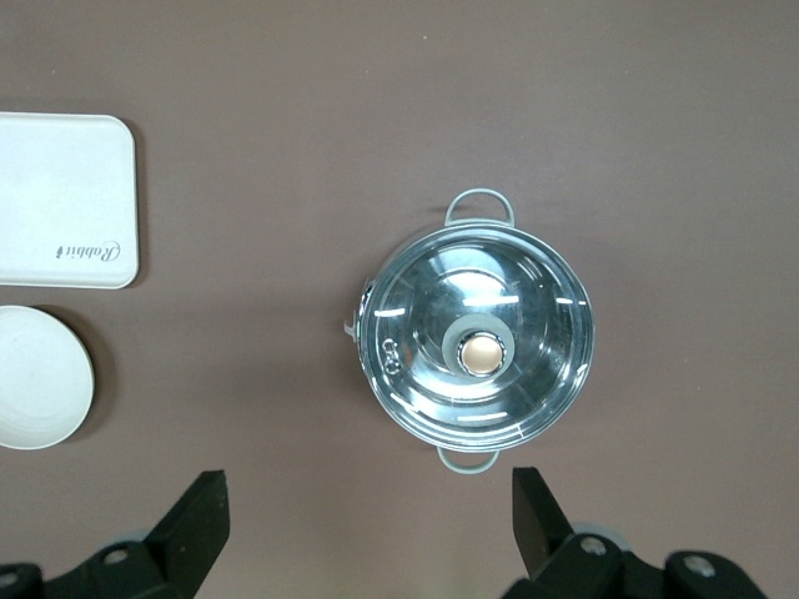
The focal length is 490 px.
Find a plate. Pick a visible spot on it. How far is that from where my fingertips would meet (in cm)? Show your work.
Where the fingertips would meet: at (370, 477), depth ≈ 16.4 cm
Plate: at (45, 365), depth ≈ 65.0 cm
Ahead = object depth − fingertip depth = 65.0 − 16.4 = 48.6 cm
Right of the fingertips ≈ -47.4 cm
Down from the fingertips ≈ 2.7 cm
Total distance = √(ahead² + right² + down²) = √(48.6² + (-47.4)² + 2.7²) = 67.9 cm
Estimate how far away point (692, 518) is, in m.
0.652
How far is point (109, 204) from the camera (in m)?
0.624
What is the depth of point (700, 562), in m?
0.094
